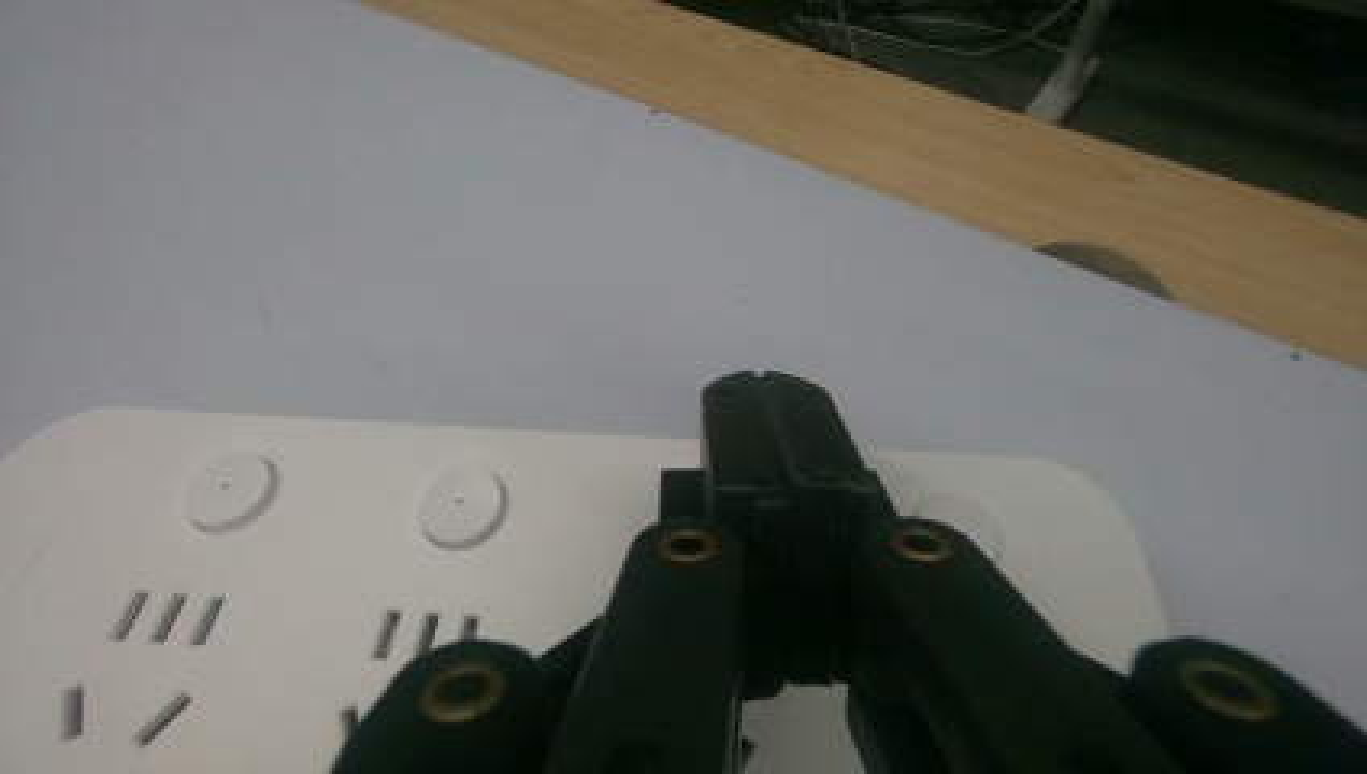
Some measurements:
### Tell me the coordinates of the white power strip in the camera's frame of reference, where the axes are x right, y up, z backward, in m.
(-0.074, -0.029, -0.117)

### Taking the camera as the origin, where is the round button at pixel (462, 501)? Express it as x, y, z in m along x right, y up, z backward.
(-0.038, -0.020, -0.122)

